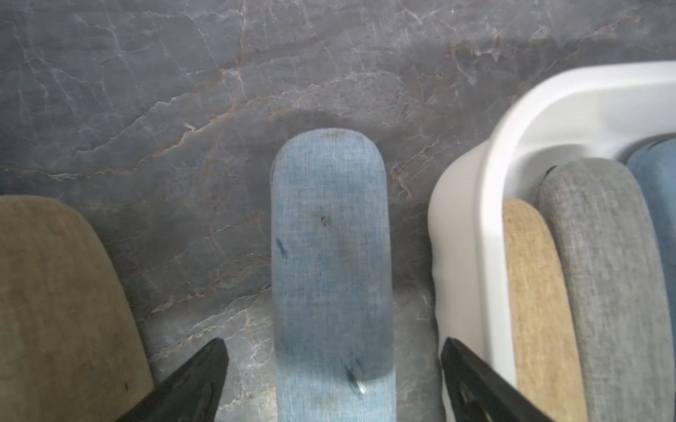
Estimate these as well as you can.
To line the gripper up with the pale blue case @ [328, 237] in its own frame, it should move 3 mm to the left and 29 mm up.
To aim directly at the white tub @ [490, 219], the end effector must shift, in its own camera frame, up.
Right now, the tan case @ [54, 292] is 106 mm from the gripper tips.
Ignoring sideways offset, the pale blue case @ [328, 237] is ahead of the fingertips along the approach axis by 31 mm.
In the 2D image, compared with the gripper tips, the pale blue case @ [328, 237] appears higher.
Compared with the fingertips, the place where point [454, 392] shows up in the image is lower.
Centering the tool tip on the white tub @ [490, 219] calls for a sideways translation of 52 mm to the right.
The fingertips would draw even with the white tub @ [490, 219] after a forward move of 7 mm.
